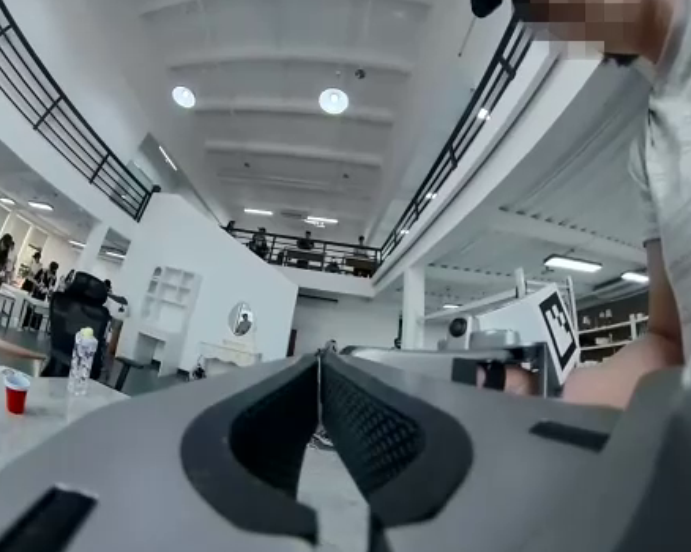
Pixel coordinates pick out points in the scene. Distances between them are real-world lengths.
1. What is the direct line distance between the point at 125,166 and the point at 362,41?
Approximately 5.57 m.
2. Tell me the distance from the viewpoint to the point at 516,150.
It's 1.41 m away.
3. Range to the point at 141,242?
The depth is 4.05 m.
4. Find the distance between the point at 125,166 and the camera.
The depth is 3.41 m.
5. Q: distance between the point at 516,150 and the point at 493,226?
It comes to 1.05 m.
6. distance the point at 141,242 and the point at 158,193
I get 1.34 m.
7. What's the range from the camera to the point at 362,41?
About 3.27 m from the camera.
8. With the point at 493,226 as zero, what's the depth of the point at 158,193?
Estimated 2.12 m.
